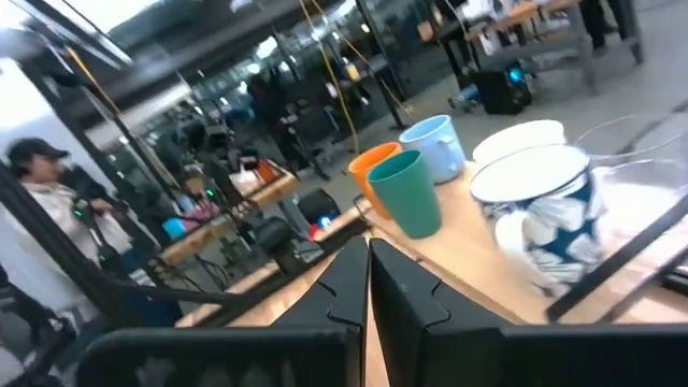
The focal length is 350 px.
**Question:** Please tell me the depth of point [431, 278] as seen from the camera. Give it in centimetres. Number only.
**Answer:** 8

**Question:** Looking at this photo, what's the depth of point [44, 181]? Give it in centimetres. Number only.
**Answer:** 197

**Question:** Need depth of point [321, 26] from the camera. Give it in centimetres. Number only.
**Answer:** 472

**Question:** Could you work out the distance between point [344, 309] and point [328, 67]? Give it in centimetres. Number only.
**Answer:** 505

**Question:** How far does the camera sit from point [344, 309]? Give it in centimetres. Number only.
**Answer:** 6

**Question:** Say which is nearer to the lens: point [328, 67] or point [99, 39].
**Answer:** point [99, 39]

